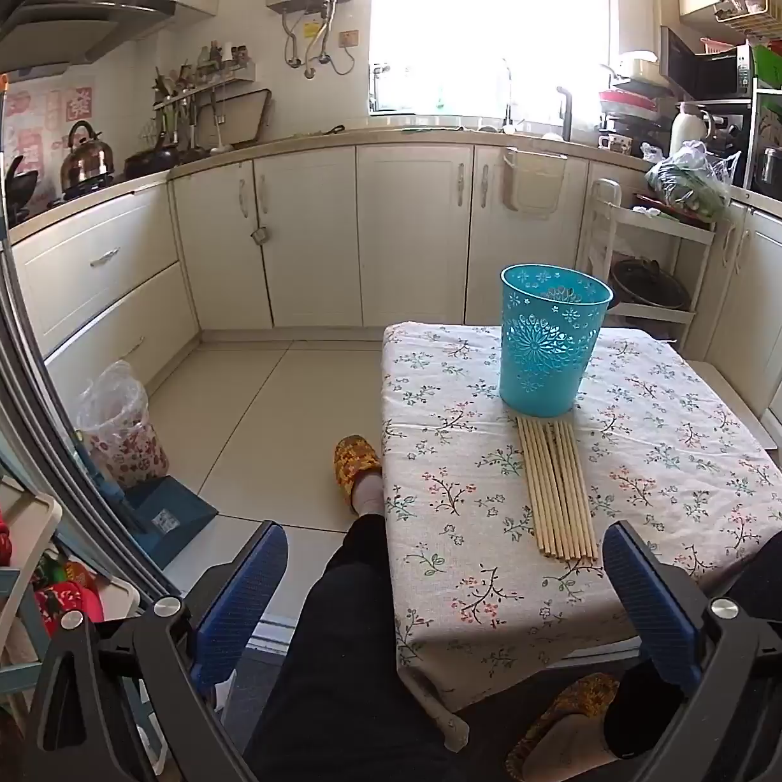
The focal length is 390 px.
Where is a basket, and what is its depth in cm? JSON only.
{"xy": [553, 309], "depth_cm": 37.5}
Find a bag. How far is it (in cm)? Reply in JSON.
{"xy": [121, 441], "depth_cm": 71.4}
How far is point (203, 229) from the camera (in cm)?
112.8
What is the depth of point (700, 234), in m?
0.861
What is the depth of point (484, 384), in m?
0.522
